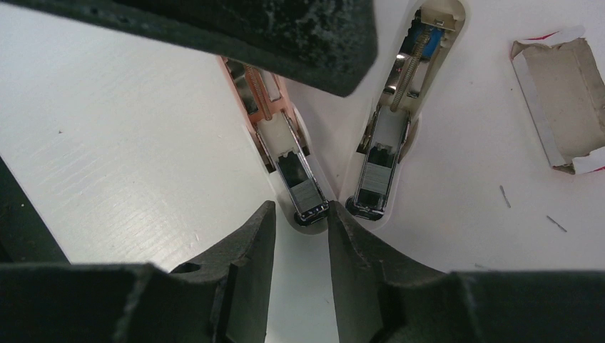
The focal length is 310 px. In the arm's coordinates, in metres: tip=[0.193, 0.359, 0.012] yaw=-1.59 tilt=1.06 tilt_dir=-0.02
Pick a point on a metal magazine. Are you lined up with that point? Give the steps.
Metal magazine: pixel (303, 187)
Where the gripper would land, going straight down: (301, 207)
Gap right in the image ~ 0.001 m
Gap up in the image ~ 0.009 m
Image right, in the arm's axes = (cos(yaw), sin(yaw)) = (cos(-1.59), sin(-1.59)) = (-0.019, -1.000)
Image up, in the arm's axes = (-sin(yaw), cos(yaw)) = (1.000, -0.019)
Move = gap right * image right + gap up * image up = 0.001 * (-0.019, -1.000) + 0.009 * (1.000, -0.019) = (0.009, -0.001) m
New position = tip + move = (0.193, 0.359) + (0.009, -0.001) = (0.202, 0.358) m
Distance to move = sqrt(0.009**2 + (-0.001)**2) = 0.009 m
Lined up (within 0.02 m)? 0.009 < 0.02, so yes
